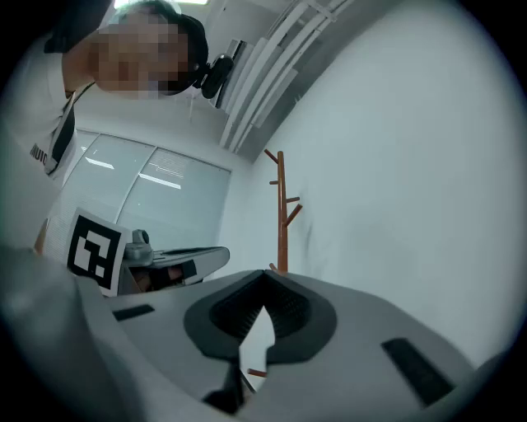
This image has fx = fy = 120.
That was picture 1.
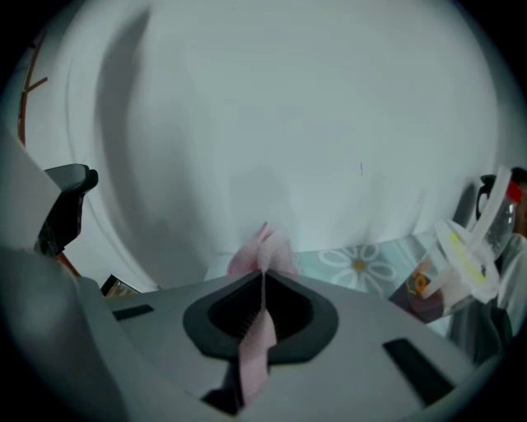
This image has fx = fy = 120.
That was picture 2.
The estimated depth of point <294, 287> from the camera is 7 cm.
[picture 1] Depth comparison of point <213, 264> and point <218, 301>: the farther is point <213, 264>.
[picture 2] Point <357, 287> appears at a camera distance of 17 cm.
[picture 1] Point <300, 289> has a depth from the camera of 7 cm.
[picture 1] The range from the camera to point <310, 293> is 6 cm.
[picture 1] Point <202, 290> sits 7 cm from the camera.
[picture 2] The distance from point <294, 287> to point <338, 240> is 20 cm.
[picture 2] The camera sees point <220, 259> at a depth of 24 cm.
